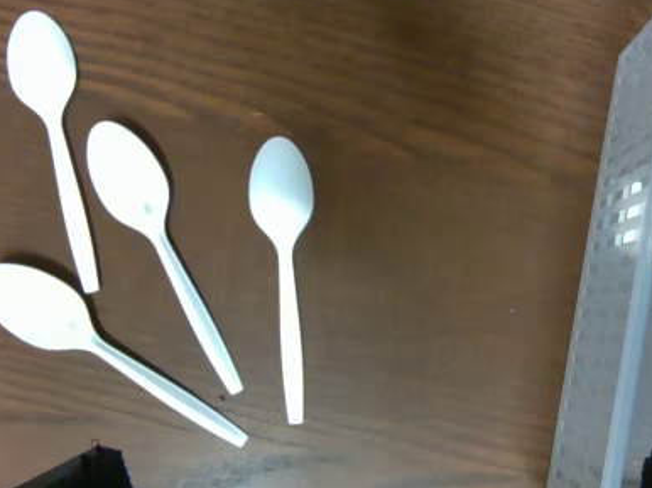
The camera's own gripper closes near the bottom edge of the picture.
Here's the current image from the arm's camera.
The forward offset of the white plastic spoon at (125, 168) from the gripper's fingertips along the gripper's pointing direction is 23.8 cm.
